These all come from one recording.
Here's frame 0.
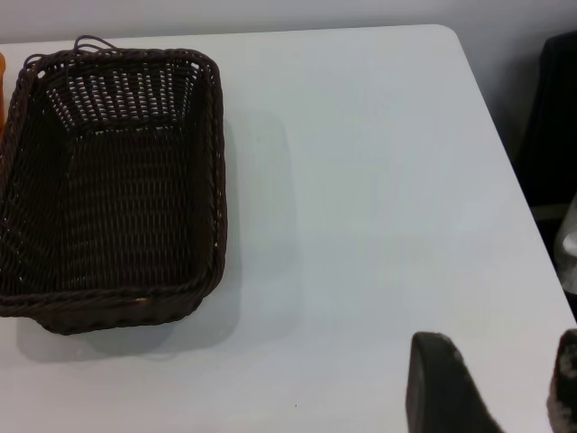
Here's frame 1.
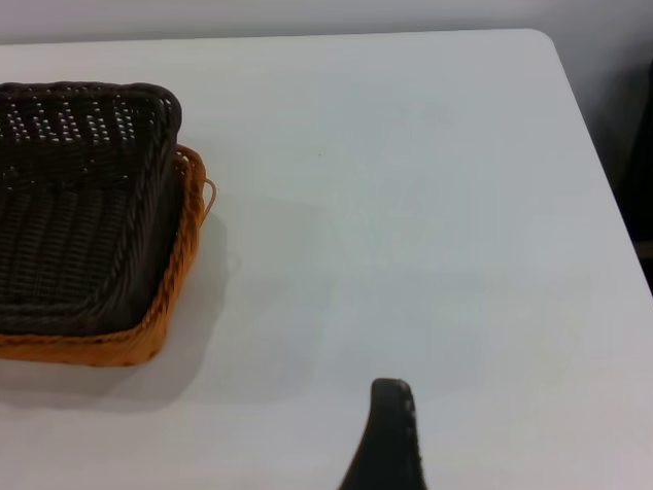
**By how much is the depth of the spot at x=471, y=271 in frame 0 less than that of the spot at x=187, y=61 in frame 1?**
7.4 inches

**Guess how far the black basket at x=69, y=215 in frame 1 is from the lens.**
~22.1 inches

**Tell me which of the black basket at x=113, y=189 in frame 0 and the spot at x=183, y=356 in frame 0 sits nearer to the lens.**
The spot at x=183, y=356 in frame 0

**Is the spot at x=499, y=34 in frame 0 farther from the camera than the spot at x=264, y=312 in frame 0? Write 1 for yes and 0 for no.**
1

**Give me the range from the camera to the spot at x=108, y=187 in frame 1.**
~22.5 inches

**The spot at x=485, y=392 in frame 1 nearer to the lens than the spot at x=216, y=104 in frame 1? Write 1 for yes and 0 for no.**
1

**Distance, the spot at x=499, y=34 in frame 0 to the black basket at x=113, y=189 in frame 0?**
~24.2 inches

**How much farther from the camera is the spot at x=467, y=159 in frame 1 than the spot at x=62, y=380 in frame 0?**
5.8 inches

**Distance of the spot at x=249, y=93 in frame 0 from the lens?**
~26.6 inches

